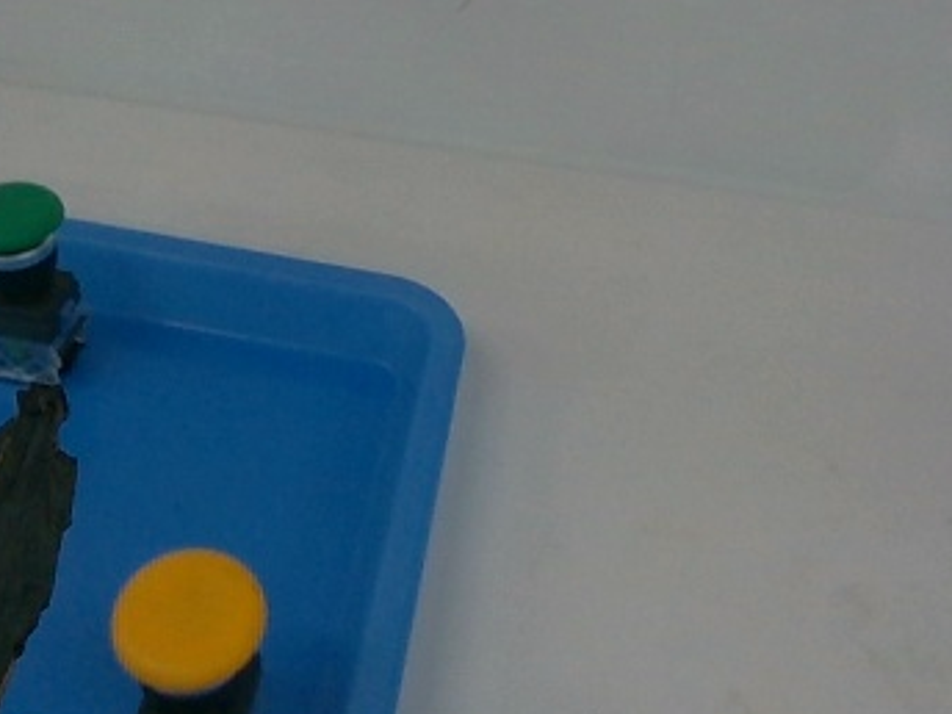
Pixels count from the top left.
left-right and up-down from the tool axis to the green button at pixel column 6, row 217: 16 cm left, 13 cm down
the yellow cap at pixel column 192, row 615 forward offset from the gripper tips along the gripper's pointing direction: 11 cm
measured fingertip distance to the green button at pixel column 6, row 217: 34 cm
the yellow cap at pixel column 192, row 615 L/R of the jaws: Left
